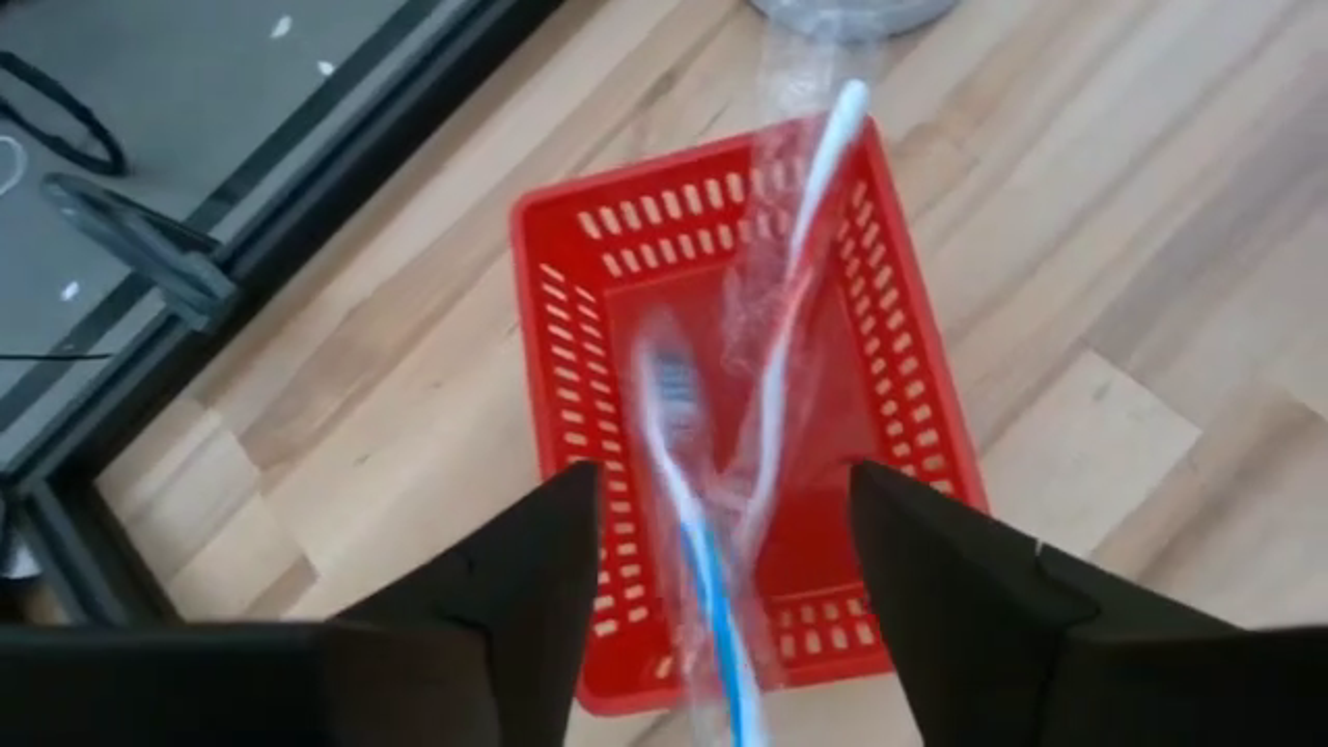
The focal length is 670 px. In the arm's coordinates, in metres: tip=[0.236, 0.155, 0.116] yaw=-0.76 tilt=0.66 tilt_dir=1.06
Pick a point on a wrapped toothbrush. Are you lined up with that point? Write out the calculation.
Wrapped toothbrush: pixel (696, 519)
Spot straight below the gripper: (762, 530)
Error right in the image ≈ -0.018 m
Error up in the image ≈ 0.003 m
Image right, in the arm's axes = (cos(yaw), sin(yaw)) = (cos(-0.76), sin(-0.76)) = (0.725, -0.689)
Image up, in the arm's axes = (-sin(yaw), cos(yaw)) = (0.689, 0.725)
Move = error right × image right + error up × image up = -0.018 × (0.725, -0.689) + 0.003 × (0.689, 0.725) = (-0.011, 0.015) m
Goal = tip + move = (0.236, 0.155) + (-0.011, 0.015) = (0.225, 0.170) m
Length of the move = √((-0.011)² + 0.015²) = 0.019 m
Lined up (within 0.02 m)? 0.019 < 0.02, so yes
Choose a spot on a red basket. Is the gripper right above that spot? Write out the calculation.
Red basket: pixel (548, 229)
Spot straight below the gripper: (762, 530)
Error right in the image ≈ -0.063 m
Error up in the image ≈ 0.094 m
Image right, in the arm's axes = (cos(yaw), sin(yaw)) = (cos(-0.76), sin(-0.76)) = (0.725, -0.689)
Image up, in the arm's axes = (-sin(yaw), cos(yaw)) = (0.689, 0.725)
Move = error right × image right + error up × image up = -0.063 × (0.725, -0.689) + 0.094 × (0.689, 0.725) = (0.019, 0.112) m
Goal = tip + move = (0.236, 0.155) + (0.019, 0.112) = (0.255, 0.267) m
Length of the move = √(0.019² + 0.112²) = 0.114 m
Lined up (within 0.02 m)? 0.114 ≥ 0.02, so no
